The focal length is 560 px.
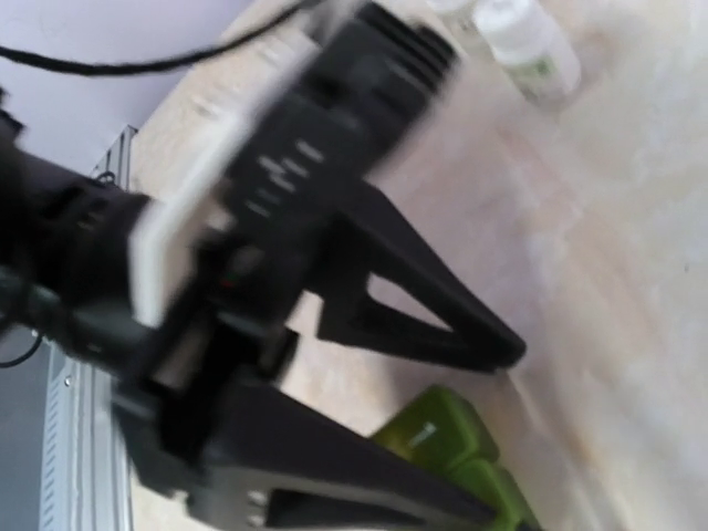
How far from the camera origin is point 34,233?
0.514 ft

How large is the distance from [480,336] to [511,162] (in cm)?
9.0

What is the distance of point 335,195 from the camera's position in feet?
0.330

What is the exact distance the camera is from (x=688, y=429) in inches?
5.77

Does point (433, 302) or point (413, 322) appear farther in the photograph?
point (413, 322)

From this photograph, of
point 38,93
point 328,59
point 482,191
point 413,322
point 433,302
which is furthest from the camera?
point 38,93

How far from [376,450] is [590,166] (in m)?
0.143

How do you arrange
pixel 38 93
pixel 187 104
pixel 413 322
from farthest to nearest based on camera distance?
pixel 38 93 → pixel 187 104 → pixel 413 322

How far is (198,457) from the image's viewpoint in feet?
0.443

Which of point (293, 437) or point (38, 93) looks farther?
point (38, 93)

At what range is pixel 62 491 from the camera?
0.378 metres

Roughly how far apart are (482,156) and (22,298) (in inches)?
7.66

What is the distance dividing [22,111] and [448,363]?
648 millimetres

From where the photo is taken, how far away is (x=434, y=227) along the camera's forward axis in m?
0.252

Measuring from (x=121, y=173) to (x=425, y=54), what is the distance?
57.8 centimetres

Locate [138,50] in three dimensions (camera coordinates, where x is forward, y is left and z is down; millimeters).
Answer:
(608, 243, -250)

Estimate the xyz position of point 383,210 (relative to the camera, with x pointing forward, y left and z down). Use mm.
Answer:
(183, -11, -18)

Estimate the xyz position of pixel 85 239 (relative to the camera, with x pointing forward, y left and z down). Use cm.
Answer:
(15.7, 7.7, -0.8)

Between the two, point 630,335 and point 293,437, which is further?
point 630,335

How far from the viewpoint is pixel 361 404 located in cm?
23.5

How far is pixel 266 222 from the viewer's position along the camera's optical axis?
11.1 cm

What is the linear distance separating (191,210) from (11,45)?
61.8 centimetres

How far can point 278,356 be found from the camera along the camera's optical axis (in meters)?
0.187
